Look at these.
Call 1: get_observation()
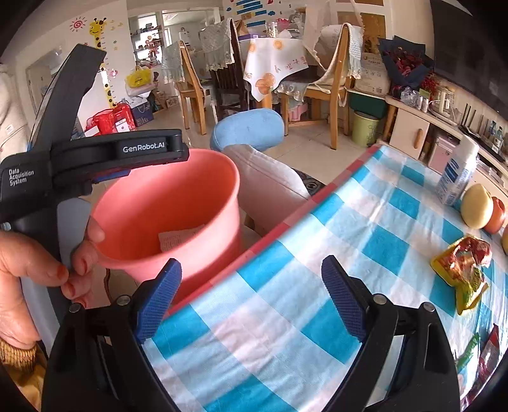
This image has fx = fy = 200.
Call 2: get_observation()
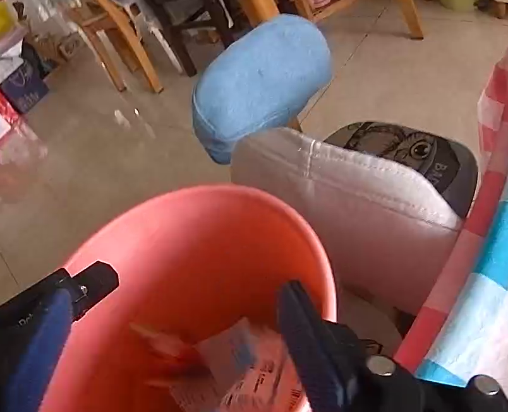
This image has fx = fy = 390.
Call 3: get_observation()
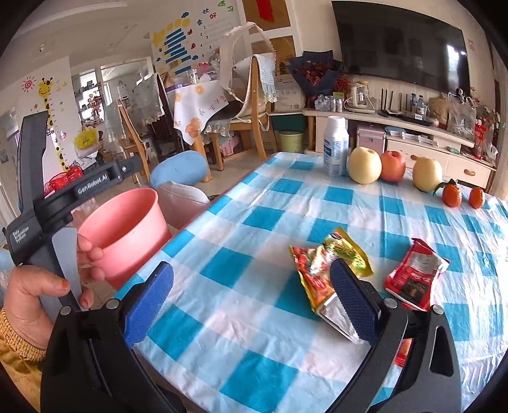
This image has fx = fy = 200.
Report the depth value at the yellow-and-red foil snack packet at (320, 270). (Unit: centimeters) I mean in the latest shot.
About 20.8 centimeters.
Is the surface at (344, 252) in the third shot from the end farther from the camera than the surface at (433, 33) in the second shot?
No.
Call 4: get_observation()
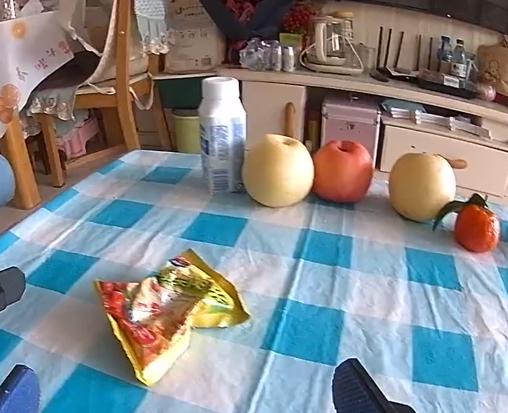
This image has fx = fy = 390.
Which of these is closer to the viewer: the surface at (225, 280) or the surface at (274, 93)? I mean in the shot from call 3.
The surface at (225, 280).
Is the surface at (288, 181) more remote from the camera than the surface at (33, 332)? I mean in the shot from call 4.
Yes.
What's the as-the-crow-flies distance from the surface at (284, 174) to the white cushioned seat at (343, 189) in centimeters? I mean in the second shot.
About 5.9 centimeters.
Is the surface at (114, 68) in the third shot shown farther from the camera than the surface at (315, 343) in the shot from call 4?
Yes.
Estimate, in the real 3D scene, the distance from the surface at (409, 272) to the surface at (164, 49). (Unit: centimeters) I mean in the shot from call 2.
About 178.4 centimeters.
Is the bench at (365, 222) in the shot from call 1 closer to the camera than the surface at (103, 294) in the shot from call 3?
Yes.
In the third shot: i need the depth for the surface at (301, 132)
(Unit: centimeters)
About 146.8 centimeters.
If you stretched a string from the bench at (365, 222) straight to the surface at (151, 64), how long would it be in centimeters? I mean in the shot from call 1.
About 348.7 centimeters.
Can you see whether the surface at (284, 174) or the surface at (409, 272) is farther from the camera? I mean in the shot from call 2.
The surface at (284, 174).
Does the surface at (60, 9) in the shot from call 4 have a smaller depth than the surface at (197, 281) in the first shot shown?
No.
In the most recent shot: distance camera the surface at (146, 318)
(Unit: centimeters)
About 24.7 centimeters.
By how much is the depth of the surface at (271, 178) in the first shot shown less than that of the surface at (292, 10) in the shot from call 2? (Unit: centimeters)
107.0 centimeters.
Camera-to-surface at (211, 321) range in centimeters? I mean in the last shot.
About 26.3 centimeters.
